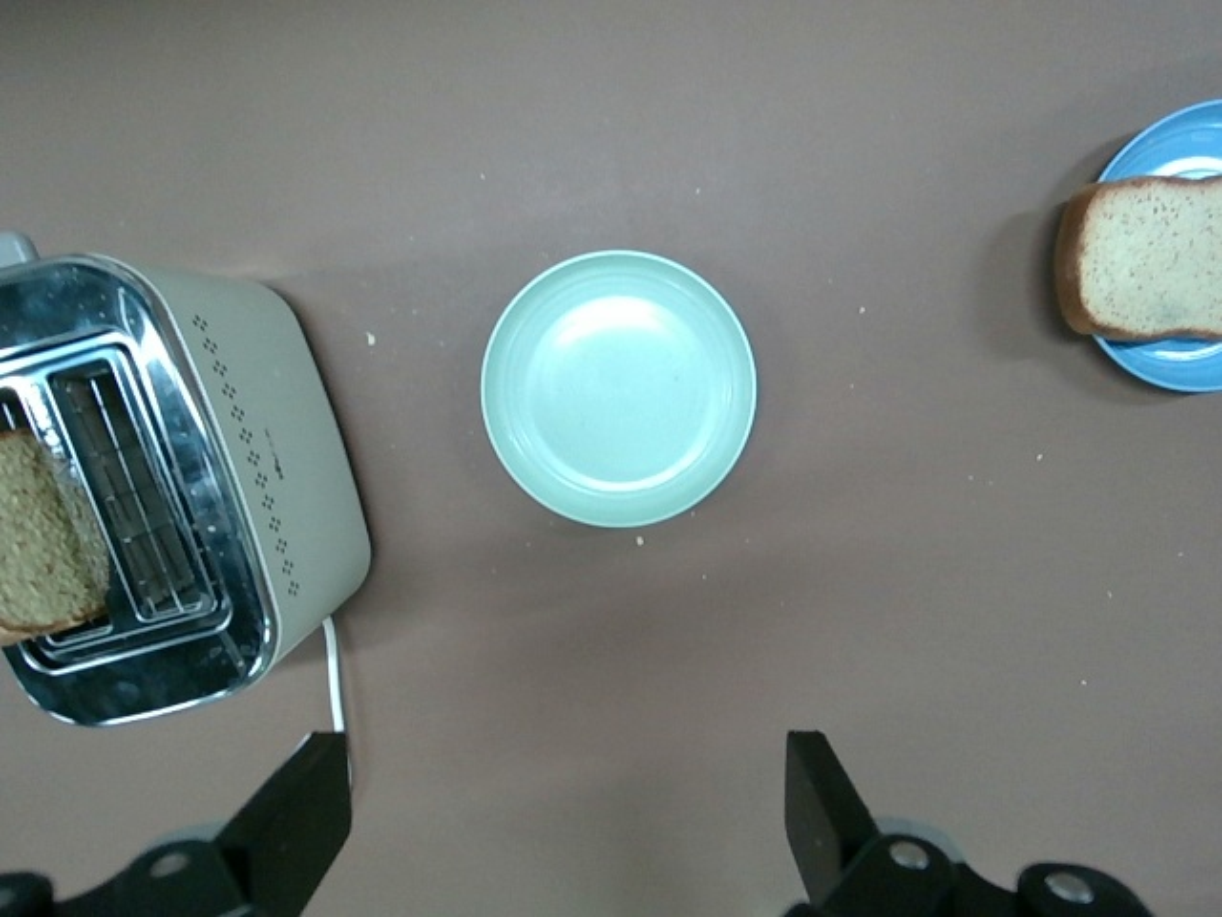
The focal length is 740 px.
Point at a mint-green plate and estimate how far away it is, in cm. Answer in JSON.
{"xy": [617, 390], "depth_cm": 54.8}
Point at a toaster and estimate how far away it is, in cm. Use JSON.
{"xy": [172, 390], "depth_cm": 37.6}
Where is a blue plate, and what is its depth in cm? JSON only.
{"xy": [1180, 144], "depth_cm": 50.9}
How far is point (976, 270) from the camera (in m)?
0.54
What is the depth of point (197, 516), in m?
0.39
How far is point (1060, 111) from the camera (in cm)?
51.9
